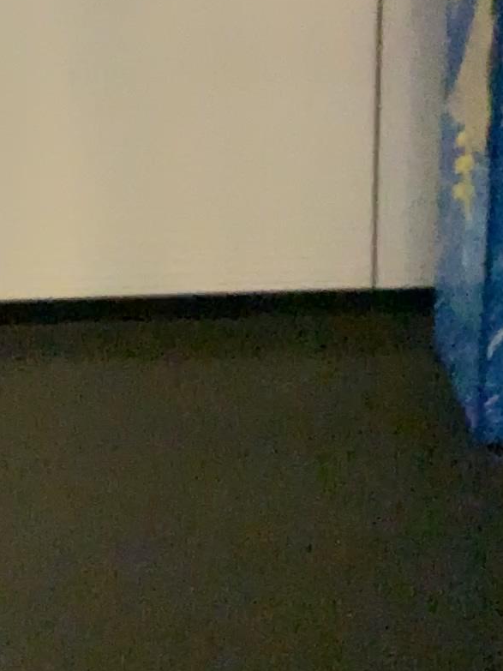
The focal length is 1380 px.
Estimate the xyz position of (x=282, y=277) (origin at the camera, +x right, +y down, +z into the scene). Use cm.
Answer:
(6, -12, 288)

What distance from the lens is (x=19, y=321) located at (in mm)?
2897

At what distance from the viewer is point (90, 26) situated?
2.57 m

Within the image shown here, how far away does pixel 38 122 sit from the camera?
266 centimetres

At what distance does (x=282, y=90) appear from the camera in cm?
266

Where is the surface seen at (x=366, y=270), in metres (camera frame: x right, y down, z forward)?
(0.24, -0.14, 2.88)

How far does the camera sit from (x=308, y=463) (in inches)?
99.4

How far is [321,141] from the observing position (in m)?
2.73

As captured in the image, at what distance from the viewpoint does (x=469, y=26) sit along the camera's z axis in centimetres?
223

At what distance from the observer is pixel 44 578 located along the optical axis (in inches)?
88.6

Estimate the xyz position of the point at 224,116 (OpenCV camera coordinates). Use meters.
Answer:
(-0.05, -0.43, 2.68)

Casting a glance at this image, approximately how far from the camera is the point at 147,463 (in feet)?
8.31
